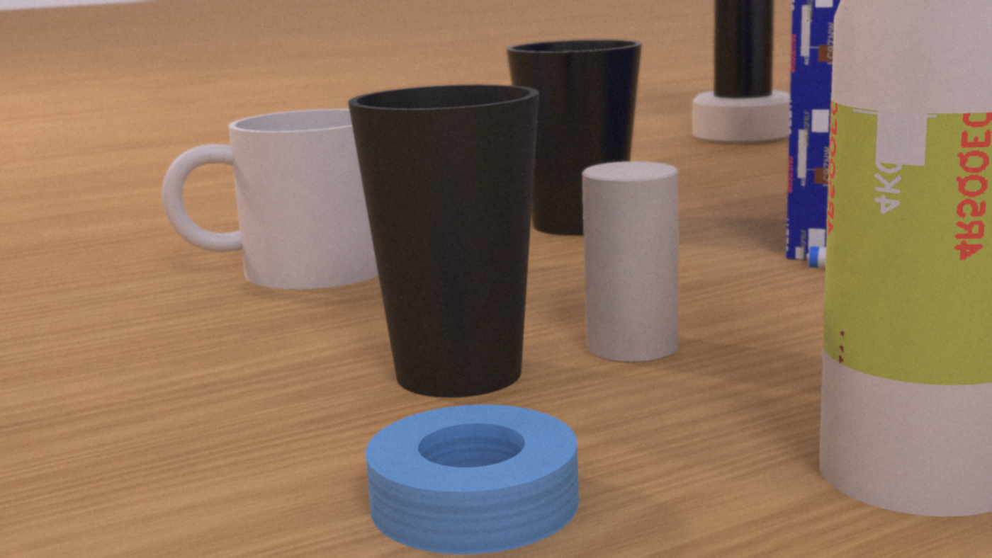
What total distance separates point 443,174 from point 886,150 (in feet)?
0.506

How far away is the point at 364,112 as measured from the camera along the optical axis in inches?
16.34

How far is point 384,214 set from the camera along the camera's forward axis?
1.396ft

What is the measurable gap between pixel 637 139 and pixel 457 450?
25.65 inches

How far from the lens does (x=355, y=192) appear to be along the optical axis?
58.9 cm

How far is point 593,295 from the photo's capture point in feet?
1.546

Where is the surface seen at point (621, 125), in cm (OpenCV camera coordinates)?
(7.0, -8.5, 66.0)

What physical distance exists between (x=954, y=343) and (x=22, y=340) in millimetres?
398

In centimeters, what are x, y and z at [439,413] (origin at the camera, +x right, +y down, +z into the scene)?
(-1.8, 4.3, 37.7)

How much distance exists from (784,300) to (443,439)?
231mm

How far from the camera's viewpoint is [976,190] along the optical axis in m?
0.311

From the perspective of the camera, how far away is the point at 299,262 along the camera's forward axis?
58.9 cm

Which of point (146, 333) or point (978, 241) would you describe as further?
point (146, 333)

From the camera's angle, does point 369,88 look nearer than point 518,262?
No

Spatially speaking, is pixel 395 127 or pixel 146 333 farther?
pixel 146 333

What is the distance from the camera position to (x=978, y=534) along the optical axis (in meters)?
0.326

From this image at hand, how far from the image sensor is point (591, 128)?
65.1 centimetres
